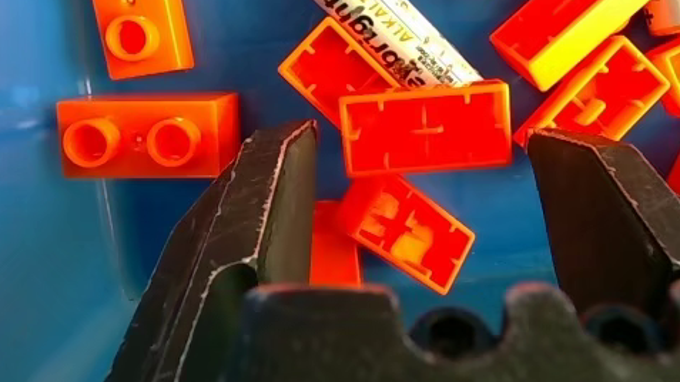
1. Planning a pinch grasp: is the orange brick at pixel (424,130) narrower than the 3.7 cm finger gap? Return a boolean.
true
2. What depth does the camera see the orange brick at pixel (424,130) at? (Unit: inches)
roughly 5 in
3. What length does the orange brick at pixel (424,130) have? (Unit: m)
roughly 0.03 m
